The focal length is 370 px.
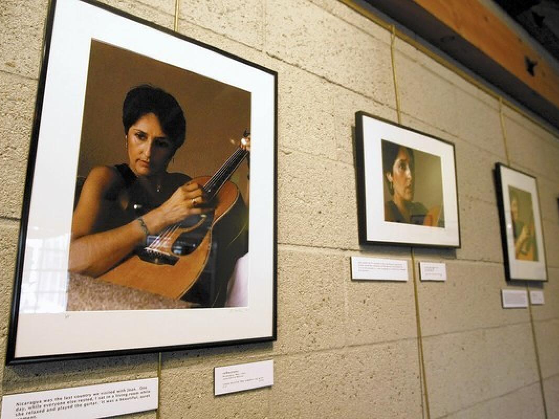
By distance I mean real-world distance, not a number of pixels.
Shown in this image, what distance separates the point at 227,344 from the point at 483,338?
4.16 feet

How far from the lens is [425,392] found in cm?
130

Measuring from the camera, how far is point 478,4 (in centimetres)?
189

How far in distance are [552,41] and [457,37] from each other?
1.36m

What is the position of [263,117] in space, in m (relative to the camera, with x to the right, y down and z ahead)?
(-0.04, -0.26, 1.03)

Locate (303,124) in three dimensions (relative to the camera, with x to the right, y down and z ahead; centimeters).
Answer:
(7, -26, 114)

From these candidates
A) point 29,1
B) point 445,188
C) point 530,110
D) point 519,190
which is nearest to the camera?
point 29,1

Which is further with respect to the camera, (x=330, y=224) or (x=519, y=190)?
(x=519, y=190)

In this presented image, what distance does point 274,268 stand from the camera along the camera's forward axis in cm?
97

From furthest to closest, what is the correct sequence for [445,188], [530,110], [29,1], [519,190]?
[530,110] → [519,190] → [445,188] → [29,1]

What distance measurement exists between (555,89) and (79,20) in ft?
8.96

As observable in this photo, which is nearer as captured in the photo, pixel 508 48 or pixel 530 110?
pixel 508 48

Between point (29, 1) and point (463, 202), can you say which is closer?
point (29, 1)

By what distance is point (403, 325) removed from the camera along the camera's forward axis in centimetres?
128

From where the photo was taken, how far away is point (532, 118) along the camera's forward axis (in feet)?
7.77

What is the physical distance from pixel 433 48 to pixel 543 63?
3.72 ft

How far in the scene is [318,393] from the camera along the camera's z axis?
1.02 m

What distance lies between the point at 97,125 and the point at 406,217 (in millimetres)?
1042

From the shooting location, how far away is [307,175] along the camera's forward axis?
1.12 metres

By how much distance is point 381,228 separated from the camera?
49.3 inches

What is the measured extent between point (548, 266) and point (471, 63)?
1.22 meters

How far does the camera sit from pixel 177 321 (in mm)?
796

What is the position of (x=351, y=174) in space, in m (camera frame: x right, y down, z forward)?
(0.24, -0.12, 1.24)
